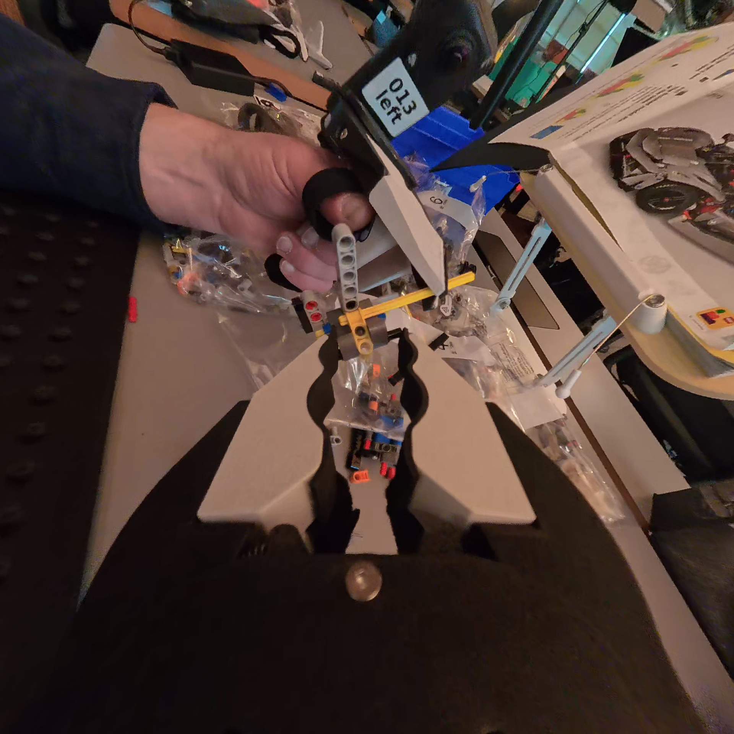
Looking at this photo, is the surface at (247, 47) or the surface at (319, 384) farther from where the picture was taken?
(1) the surface at (247, 47)
(2) the surface at (319, 384)
Answer: 1
Is the distance from the camera to the surface at (581, 568) greater than the distance to the surface at (376, 117)?
(1) No
(2) Yes
Answer: 1
How far does the surface at (27, 552) lie from the point of view of this shot?
(1) 141 mm
(2) 218 mm
(3) 336 mm
Answer: 1
I want to know how far the surface at (716, 571) is from the camera.
(1) 456 mm
(2) 206 mm
(3) 306 mm
Answer: 3
How far away from the viewer does the surface at (344, 286) sit?
(1) 137 mm
(2) 71 mm
Answer: 1
